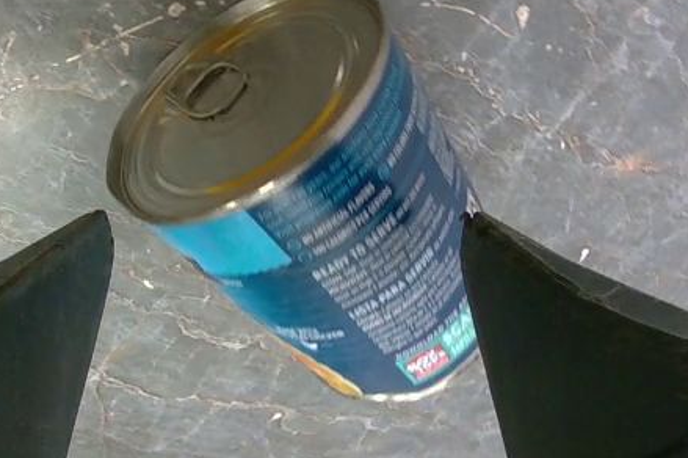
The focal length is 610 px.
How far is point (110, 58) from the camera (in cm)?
18.9
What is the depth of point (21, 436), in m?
0.100
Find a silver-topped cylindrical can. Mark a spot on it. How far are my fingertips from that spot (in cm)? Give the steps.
Where the fingertips would meet: pixel (283, 232), depth ≈ 14.9 cm
Silver-topped cylindrical can: pixel (282, 149), depth ≈ 13.5 cm
Forward = object depth - fingertip depth = 13.5 - 14.9 = -1.4 cm
Right of the fingertips ≈ 0.0 cm
Down from the fingertips ≈ -2.0 cm
Distance = √(forward² + right² + down²) = √((-1.4)² + 0.0² + (-2.0)²) = 2.4 cm
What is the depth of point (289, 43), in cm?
16.5
